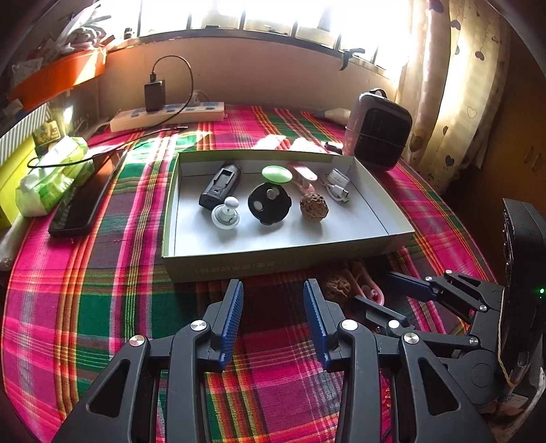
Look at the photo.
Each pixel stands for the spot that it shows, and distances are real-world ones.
how far apart the spot at pixel (180, 181) and the spot at pixel (291, 66)
No need to be exact. Reply in plain English.
Around 477 mm, point to point.

Need depth of the spot at pixel (132, 237) from the camera. No need to be exact. Reply in plain English.
169 mm or so.

If you stretched a string from the spot at pixel (132, 237) straight to the charger at pixel (154, 95), how long would it be? No need to be exact. Reply in plain English.
I get 329 mm.

What is the depth separation between the spot at pixel (112, 246) and the charger at pixel (154, 95), the farther of the two? No need to be exact. Reply in plain English.
151 mm more distance.

The spot at pixel (394, 89) is further than the spot at pixel (436, 217) by how much? No need to be exact. Reply in plain English.
Something like 222 mm.

Work out how far the spot at pixel (180, 181) is from the camera's viewpoint. No need to be exact. Reply in plain English.
The camera is 221 mm from the spot at pixel (180, 181).

